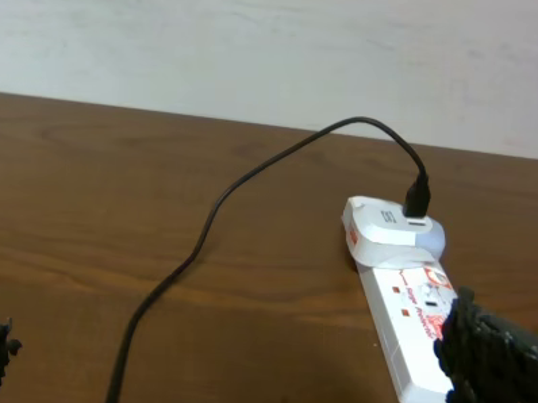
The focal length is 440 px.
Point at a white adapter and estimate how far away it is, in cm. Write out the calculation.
Location: (396, 245)
Edge pixels: (372, 315), (452, 289)
Span in the image = √((452 - 372)² + (315 - 289)²) = 84 px
Physical span ≈ 6.0 cm
Distance = focal length × physical span / span in the image = 440 × 6.0 / 84 = 31.4 cm
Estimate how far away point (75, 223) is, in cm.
38.8
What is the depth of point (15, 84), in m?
0.616
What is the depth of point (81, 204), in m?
0.412
